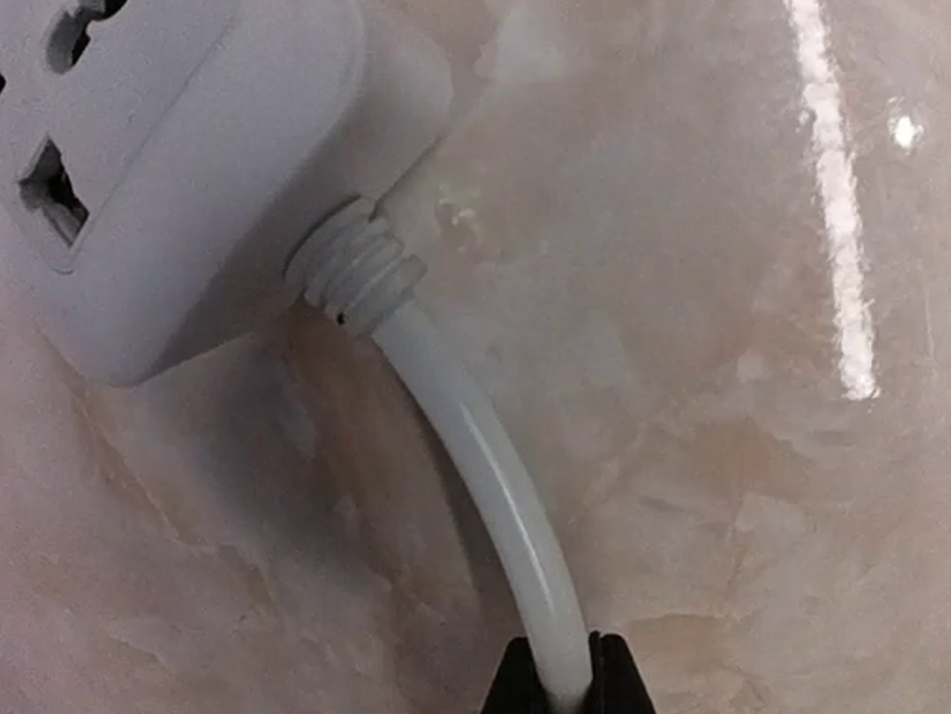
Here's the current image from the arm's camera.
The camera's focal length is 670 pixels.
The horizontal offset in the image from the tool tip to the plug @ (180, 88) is 1.2 inches to the left.
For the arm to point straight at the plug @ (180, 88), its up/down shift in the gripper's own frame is 3.3 inches up.
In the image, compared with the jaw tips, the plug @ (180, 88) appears higher.
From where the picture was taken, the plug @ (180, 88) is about 1.8 inches away.
